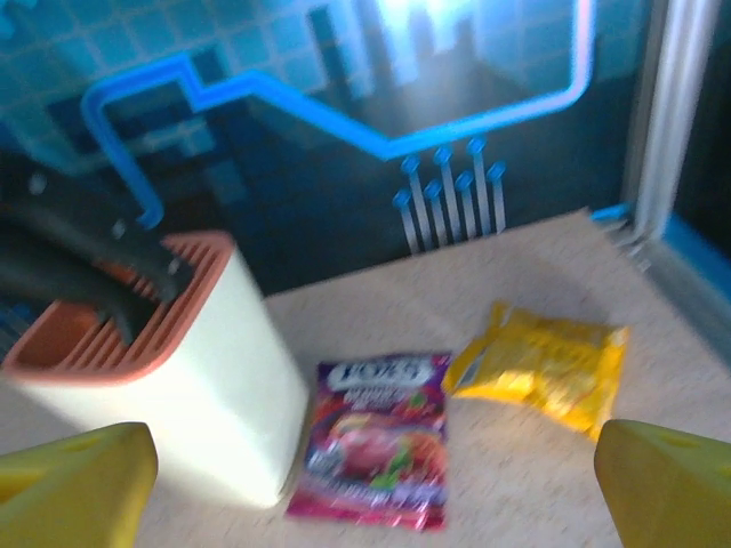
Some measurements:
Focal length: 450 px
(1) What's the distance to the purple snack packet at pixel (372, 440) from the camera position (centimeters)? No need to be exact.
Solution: 37 cm.
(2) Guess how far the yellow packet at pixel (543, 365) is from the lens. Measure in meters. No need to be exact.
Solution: 0.35 m.
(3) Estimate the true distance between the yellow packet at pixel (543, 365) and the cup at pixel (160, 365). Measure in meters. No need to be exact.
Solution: 0.28 m.
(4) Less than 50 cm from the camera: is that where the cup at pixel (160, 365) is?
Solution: Yep.
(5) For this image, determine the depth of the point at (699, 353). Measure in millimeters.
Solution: 389 mm.
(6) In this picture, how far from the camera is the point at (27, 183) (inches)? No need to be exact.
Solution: 8 in.
